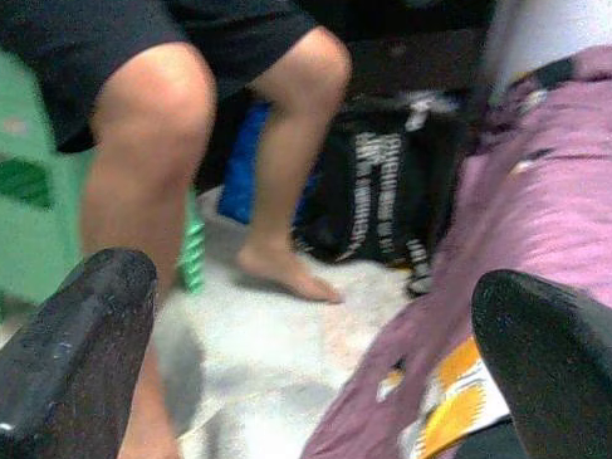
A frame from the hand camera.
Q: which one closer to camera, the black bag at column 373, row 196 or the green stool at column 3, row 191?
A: green stool
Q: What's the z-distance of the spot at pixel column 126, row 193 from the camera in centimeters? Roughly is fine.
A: 55
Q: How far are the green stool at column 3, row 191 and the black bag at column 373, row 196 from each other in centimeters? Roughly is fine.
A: 75
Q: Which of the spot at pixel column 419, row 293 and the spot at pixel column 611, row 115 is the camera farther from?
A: spot at pixel column 419, row 293
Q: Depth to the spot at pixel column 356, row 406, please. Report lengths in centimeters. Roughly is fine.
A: 83
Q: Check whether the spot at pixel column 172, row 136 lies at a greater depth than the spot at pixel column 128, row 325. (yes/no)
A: Yes
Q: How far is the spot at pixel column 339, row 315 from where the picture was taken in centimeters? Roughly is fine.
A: 106
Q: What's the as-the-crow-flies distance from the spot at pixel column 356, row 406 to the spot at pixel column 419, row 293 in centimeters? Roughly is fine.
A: 37
